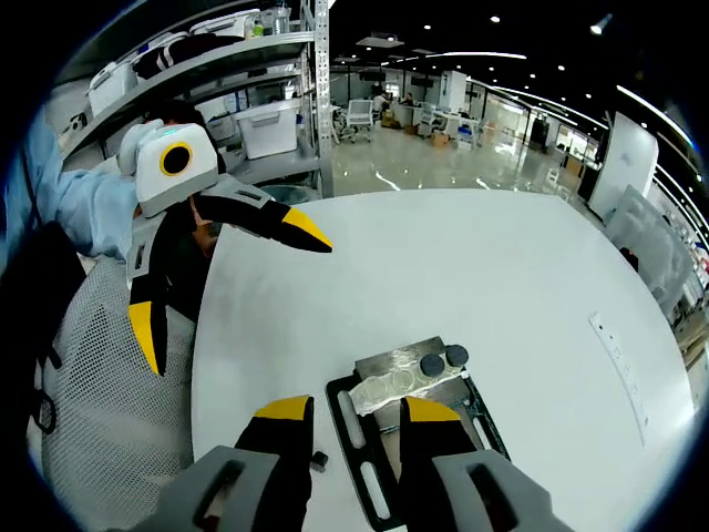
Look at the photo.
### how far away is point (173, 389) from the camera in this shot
approximately 0.189 m

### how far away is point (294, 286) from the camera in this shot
approximately 0.295 m

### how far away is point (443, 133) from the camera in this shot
approximately 3.306 m

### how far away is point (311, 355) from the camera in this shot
approximately 0.228 m

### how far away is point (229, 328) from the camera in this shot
approximately 0.248 m

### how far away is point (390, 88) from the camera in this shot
approximately 3.908 m

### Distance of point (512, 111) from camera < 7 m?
yes

